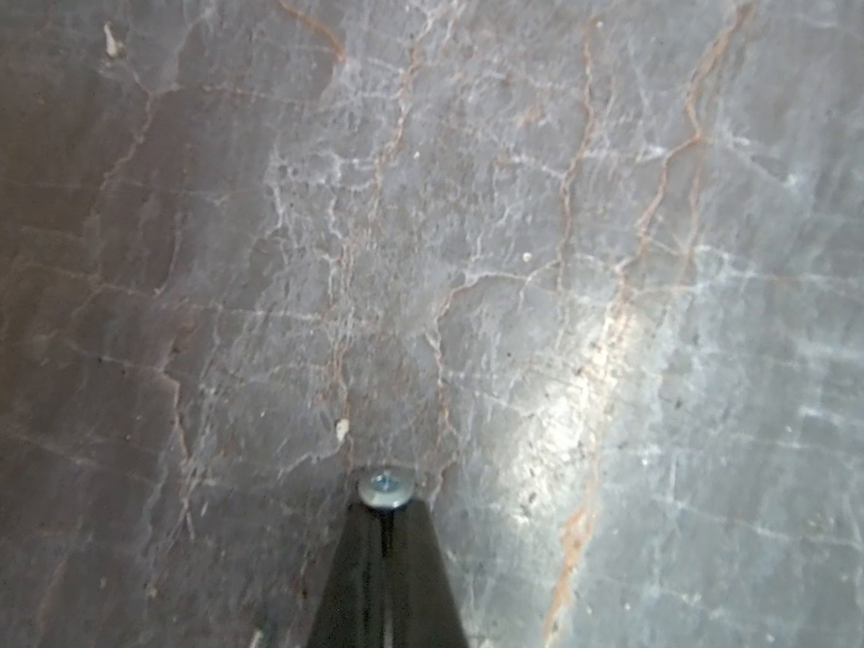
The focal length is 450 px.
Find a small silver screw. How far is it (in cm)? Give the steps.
Pixel: (384, 489)
Edges: (356, 490), (415, 486)
Apparent size = √((415 - 356)² + (490 - 486)²) = 59 px
Physical size ≈ 1.3 cm
Depth = focal length · physical size / apparent size = 450 · 1.3 / 59 = 9.9 cm
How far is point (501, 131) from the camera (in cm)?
9.9
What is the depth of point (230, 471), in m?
0.10
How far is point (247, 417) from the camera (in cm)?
9.7
